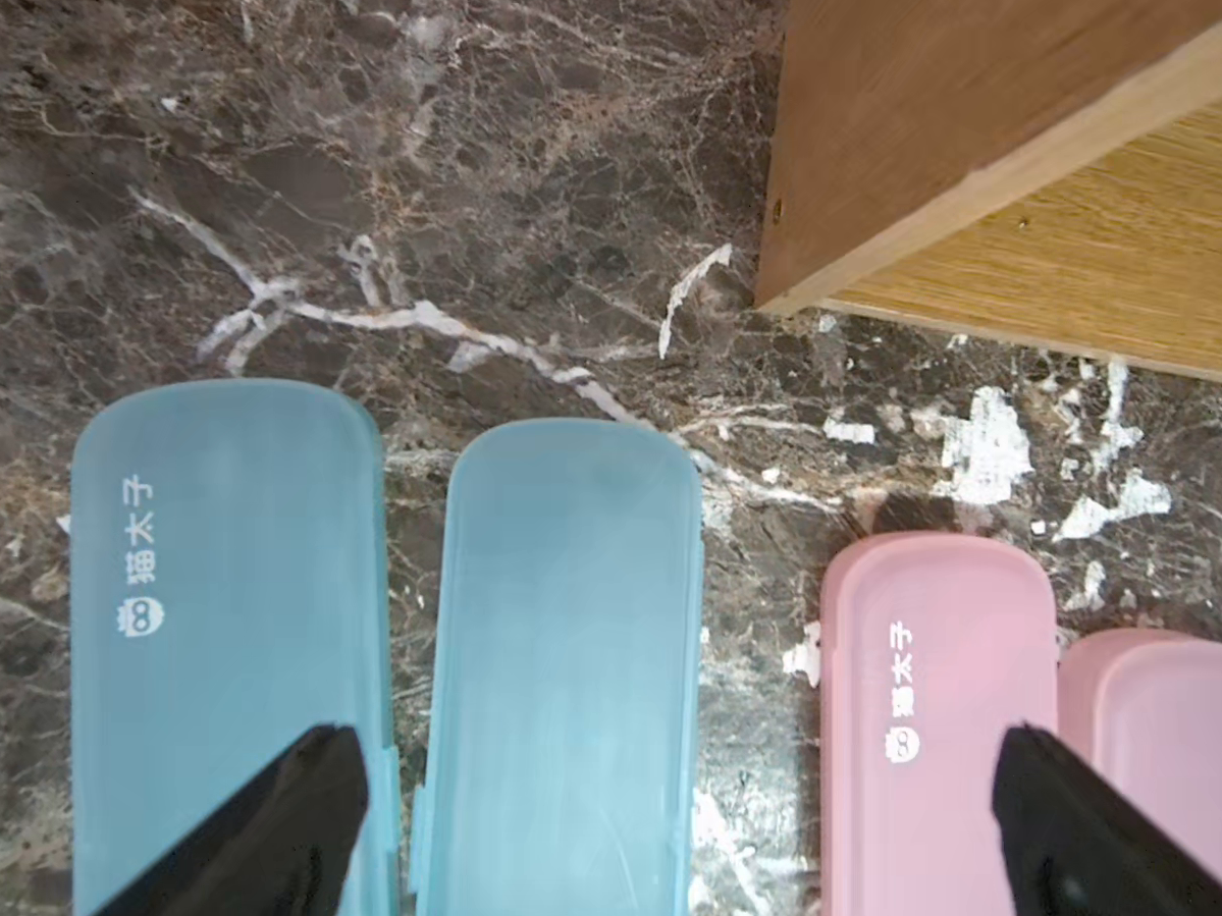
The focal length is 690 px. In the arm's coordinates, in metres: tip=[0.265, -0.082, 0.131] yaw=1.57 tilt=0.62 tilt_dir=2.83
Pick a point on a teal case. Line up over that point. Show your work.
Teal case: at (225, 477)
Spot straight below the gripper: (598, 605)
Error right in the picture ≈ -0.100 m
Error up in the picture ≈ 0.035 m
Picture right, in the arm's axes = (cos(yaw), sin(yaw)) = (cos(1.57), sin(1.57)) = (0.001, 1.000)
Picture up, in the arm's axes = (-sin(yaw), cos(yaw)) = (-1.000, 0.001)
Move = error right × picture right + error up × picture up = -0.100 × (0.001, 1.000) + 0.035 × (-1.000, 0.001) = (-0.035, -0.100) m
Goal = tip + move = (0.265, -0.082) + (-0.035, -0.100) = (0.230, -0.182) m
Distance to move = √((-0.035)² + (-0.100)²) = 0.106 m
Lined up to begin with (within 0.02 m)? 0.106 ≥ 0.02, so no
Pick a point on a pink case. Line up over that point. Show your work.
Pink case: at (939, 622)
Spot straight below the gripper: (598, 605)
Error right in the picture ≈ 0.104 m
Error up in the picture ≈ -0.007 m
Picture right, in the arm's axes = (cos(yaw), sin(yaw)) = (cos(1.57), sin(1.57)) = (0.001, 1.000)
Picture up, in the arm's axes = (-sin(yaw), cos(yaw)) = (-1.000, 0.001)
Move = error right × picture right + error up × picture up = 0.104 × (0.001, 1.000) + (-0.007) × (-1.000, 0.001) = (0.007, 0.104) m
Goal = tip + move = (0.265, -0.082) + (0.007, 0.104) = (0.272, 0.022) m
Distance to move = √(0.007² + 0.104²) = 0.104 m
Lined up to begin with (within 0.02 m)? 0.104 ≥ 0.02, so no
